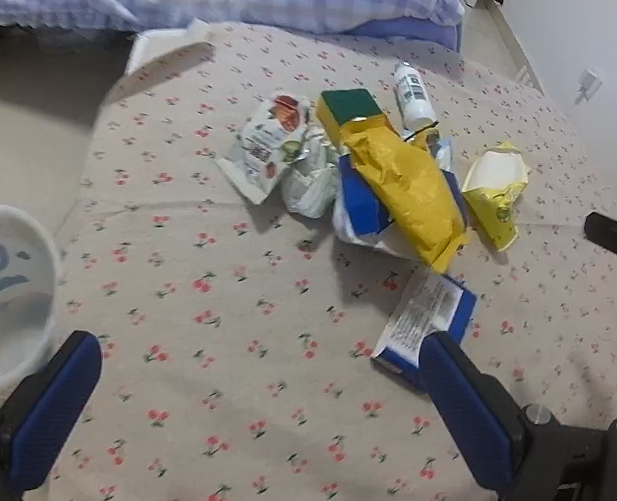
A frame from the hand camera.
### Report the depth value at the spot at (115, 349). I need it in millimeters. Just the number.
242

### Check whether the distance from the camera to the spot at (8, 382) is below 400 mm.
yes

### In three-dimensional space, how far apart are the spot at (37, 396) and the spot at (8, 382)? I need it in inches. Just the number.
9.0

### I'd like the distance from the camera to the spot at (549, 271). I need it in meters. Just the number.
0.377

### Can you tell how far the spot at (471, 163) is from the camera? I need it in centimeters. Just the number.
41.2

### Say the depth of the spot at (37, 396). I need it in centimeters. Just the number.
6.7

